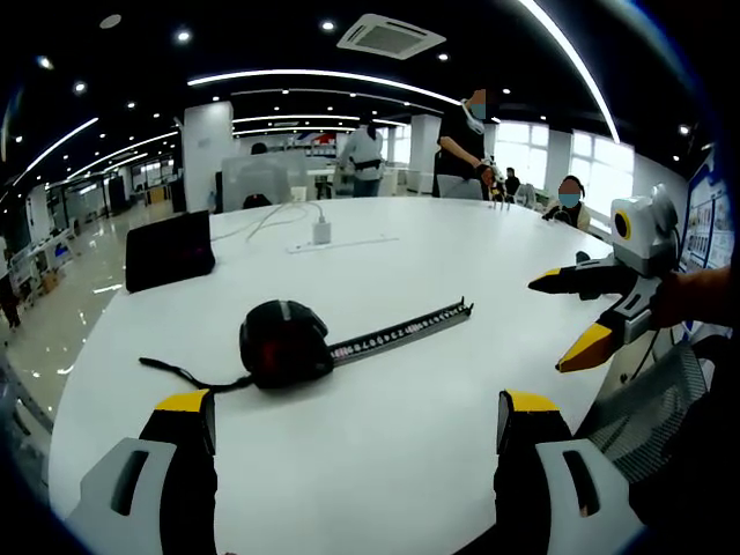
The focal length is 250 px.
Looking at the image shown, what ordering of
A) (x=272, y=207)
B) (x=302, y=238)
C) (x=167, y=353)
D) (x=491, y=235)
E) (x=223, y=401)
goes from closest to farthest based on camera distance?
(x=223, y=401) → (x=167, y=353) → (x=302, y=238) → (x=491, y=235) → (x=272, y=207)

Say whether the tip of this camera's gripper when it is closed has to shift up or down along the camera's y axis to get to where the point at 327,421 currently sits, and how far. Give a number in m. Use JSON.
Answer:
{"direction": "down", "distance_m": 0.078}

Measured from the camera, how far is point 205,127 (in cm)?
323.2

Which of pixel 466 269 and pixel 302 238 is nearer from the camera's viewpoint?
pixel 466 269

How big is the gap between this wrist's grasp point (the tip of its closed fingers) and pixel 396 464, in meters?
0.119

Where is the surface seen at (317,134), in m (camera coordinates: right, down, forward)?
(-1.154, -3.669, 5.253)

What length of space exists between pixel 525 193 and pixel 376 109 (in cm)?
431.6

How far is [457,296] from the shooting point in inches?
16.11

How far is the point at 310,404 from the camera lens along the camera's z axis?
0.736ft

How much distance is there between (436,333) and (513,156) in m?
6.449

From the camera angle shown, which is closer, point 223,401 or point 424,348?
point 223,401

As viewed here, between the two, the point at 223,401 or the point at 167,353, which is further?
the point at 167,353

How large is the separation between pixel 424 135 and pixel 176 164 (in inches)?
225.95

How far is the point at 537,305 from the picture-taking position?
1.270 ft

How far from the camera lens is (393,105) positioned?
16.388 ft

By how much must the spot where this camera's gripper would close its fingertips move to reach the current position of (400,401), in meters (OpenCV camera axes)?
(0.035, 0.066, 0.115)

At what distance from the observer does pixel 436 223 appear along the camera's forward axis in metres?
0.850

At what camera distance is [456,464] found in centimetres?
16.3

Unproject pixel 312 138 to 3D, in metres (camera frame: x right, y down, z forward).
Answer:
(-1.268, -3.580, 5.271)

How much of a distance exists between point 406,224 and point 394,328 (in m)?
0.563

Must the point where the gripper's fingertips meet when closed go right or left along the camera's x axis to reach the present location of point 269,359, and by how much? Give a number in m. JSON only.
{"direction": "left", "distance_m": 0.087}

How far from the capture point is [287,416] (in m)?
0.209

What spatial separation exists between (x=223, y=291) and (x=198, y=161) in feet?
15.545

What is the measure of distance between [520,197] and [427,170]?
287.3cm

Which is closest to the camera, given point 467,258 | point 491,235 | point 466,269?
point 466,269

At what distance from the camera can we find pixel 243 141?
4976 mm

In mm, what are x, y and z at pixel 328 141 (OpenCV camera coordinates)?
(-849, -3432, 5268)
